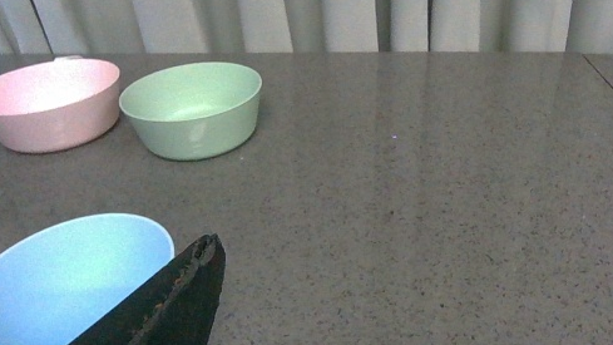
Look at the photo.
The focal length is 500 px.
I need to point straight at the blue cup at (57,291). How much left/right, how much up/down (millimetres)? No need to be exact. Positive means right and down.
-153, 108
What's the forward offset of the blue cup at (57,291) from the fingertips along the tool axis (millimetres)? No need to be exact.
84
